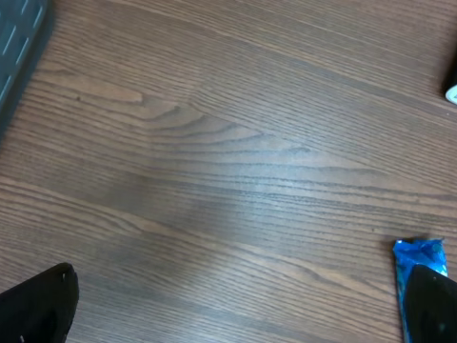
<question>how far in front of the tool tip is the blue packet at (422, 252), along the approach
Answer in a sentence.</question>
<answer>Looking down the gripper's axis, the fingertips are behind the blue packet at (422, 252) by 0.193 meters.</answer>
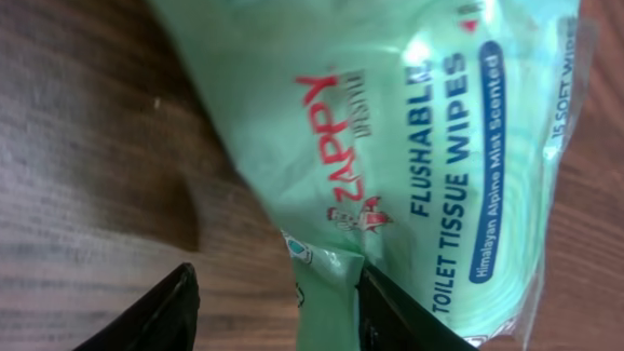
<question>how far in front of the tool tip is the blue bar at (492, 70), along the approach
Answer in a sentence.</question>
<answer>Looking down the gripper's axis, the fingertips are behind the blue bar at (492, 70) by 0.007 meters.</answer>
